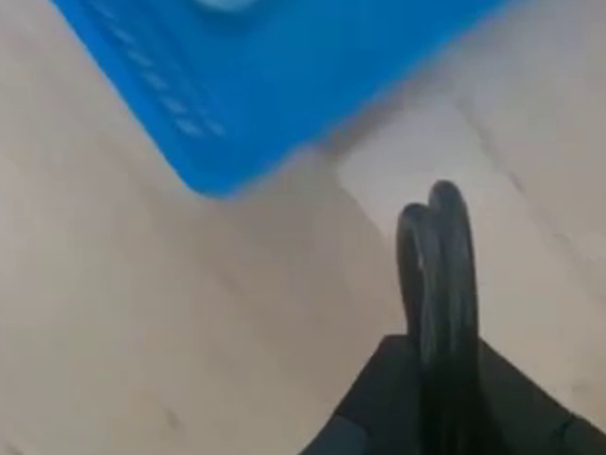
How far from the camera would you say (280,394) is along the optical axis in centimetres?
20.5

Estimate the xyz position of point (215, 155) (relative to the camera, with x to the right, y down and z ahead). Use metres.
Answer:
(-0.020, -0.017, 0.151)

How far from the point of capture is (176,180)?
201 millimetres

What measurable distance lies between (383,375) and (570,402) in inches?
6.01

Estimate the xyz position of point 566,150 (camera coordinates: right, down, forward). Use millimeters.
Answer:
(88, -26, 201)

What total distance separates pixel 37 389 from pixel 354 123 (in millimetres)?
132

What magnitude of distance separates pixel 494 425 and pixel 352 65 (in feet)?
0.479

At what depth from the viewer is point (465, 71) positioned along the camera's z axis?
7.85 inches

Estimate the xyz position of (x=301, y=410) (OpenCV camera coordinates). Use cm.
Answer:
(0.0, 6.1, 20.5)

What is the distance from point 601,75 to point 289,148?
0.121 metres

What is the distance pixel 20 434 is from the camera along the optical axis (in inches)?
8.09

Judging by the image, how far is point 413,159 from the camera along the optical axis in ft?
0.659

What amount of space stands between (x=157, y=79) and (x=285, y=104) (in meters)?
0.048

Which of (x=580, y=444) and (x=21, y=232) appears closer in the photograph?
(x=580, y=444)

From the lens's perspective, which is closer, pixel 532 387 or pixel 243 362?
pixel 532 387

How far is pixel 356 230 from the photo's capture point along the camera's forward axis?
0.663 feet

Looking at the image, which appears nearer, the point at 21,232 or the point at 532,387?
the point at 532,387

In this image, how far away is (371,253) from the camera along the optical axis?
0.202 metres

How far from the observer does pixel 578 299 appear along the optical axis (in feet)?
0.667

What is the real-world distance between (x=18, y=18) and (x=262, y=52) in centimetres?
7.3

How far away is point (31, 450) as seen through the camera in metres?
0.206
